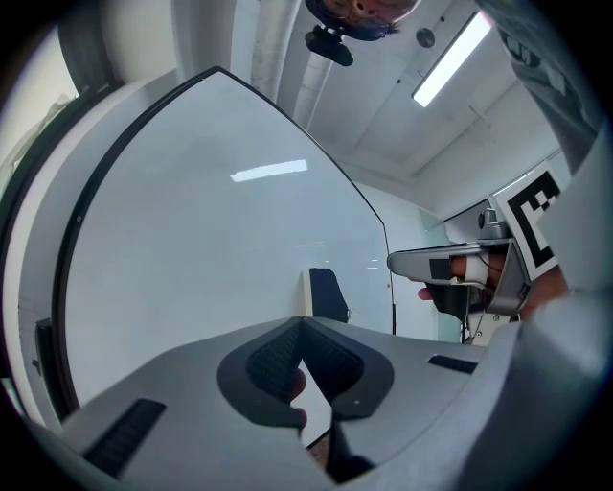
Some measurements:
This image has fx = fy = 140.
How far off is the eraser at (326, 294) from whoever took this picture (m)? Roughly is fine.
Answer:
about 0.3 m
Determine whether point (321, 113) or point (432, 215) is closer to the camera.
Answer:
point (321, 113)
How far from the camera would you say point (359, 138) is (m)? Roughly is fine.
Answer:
about 1.8 m
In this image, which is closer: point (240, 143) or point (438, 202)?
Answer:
point (240, 143)
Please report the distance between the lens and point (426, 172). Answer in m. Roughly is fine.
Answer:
about 2.0 m
